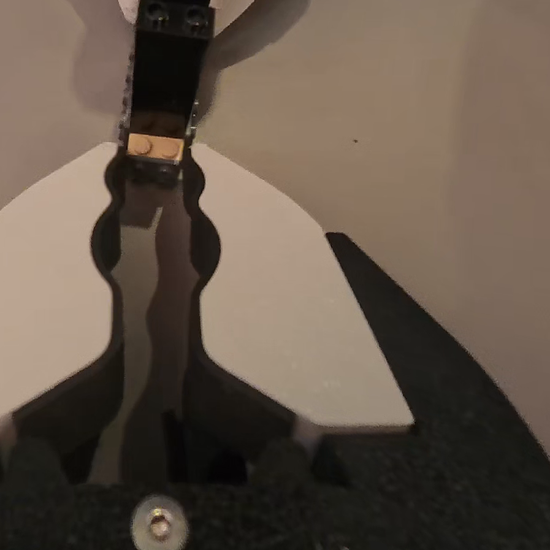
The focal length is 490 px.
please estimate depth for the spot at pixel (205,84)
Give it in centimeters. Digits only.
16

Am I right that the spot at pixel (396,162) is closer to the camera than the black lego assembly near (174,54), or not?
no

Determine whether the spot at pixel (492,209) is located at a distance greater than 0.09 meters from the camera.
yes

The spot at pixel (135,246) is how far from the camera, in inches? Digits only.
6

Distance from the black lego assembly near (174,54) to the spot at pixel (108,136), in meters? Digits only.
0.05

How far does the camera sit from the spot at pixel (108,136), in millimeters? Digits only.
144

